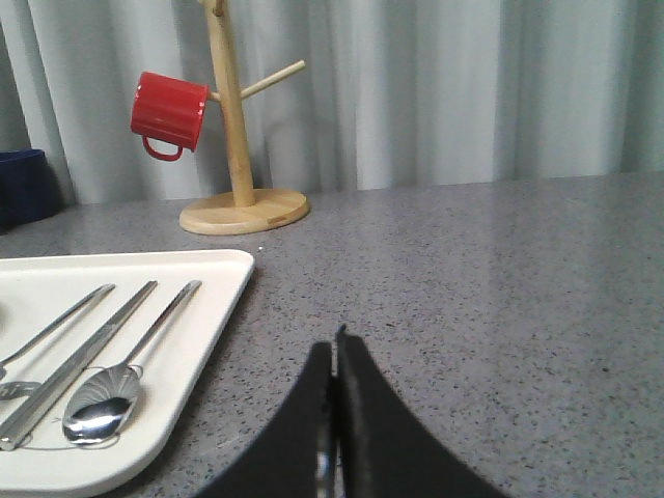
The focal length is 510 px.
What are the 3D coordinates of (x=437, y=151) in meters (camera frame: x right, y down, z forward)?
(0.140, -0.109, 0.658)

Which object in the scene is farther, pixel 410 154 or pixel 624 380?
pixel 410 154

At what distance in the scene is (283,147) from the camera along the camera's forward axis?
663 mm

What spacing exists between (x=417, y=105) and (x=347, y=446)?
59.9 cm

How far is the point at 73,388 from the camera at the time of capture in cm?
30.2

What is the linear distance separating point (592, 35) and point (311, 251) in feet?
1.380

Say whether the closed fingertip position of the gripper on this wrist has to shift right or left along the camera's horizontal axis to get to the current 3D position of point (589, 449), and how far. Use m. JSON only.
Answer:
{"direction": "right", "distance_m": 0.113}

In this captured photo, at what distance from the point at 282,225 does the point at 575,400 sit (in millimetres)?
354

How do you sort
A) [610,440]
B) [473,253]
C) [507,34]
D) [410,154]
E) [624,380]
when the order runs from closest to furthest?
[610,440]
[624,380]
[473,253]
[507,34]
[410,154]

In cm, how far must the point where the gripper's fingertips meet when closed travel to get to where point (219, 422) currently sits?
17.1

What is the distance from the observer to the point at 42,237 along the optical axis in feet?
1.874

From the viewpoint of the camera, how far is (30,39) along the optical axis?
2.113ft

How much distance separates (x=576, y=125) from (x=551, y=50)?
96mm

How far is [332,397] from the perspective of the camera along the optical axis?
8.8 centimetres

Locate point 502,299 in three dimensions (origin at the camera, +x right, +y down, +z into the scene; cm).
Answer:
(12.4, 4.4, 36.4)

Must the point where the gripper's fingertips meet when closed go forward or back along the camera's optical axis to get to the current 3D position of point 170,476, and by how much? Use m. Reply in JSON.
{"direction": "forward", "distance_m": 0.116}

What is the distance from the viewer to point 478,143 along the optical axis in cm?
64.5

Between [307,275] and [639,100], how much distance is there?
0.486m

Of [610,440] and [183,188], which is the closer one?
[610,440]

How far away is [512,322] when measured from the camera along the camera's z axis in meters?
0.335

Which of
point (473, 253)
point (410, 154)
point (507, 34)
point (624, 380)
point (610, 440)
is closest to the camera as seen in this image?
point (610, 440)

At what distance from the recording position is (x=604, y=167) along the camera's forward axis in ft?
2.126

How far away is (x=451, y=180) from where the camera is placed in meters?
0.668

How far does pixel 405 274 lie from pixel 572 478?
216mm

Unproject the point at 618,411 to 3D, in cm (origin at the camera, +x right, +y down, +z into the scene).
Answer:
(14.1, 8.5, 25.1)

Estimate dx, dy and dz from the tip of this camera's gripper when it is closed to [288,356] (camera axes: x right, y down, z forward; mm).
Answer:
(-28, 42, 199)
